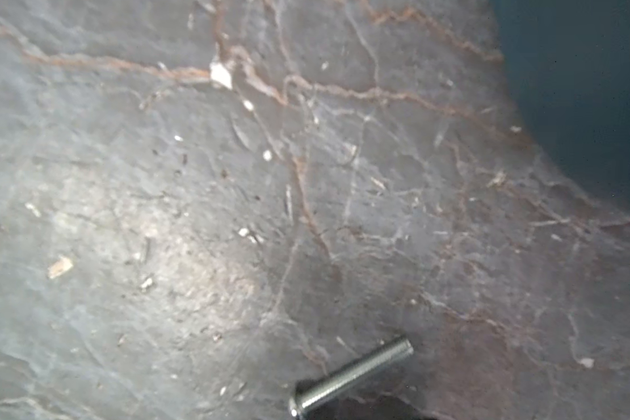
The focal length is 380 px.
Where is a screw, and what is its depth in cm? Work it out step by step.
Pixel: (395, 351)
Endpoints: (289, 411), (408, 340)
Span in pixels = √((408 − 289)² + (411 − 340)²) = 139 px
Physical span ≈ 3.5 cm
Distance from the camera = focal length × physical span ÷ span in pixels = 380 × 3.5 ÷ 139 = 9.6 cm
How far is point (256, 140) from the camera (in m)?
0.085
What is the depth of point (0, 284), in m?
0.088
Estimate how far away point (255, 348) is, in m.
0.095
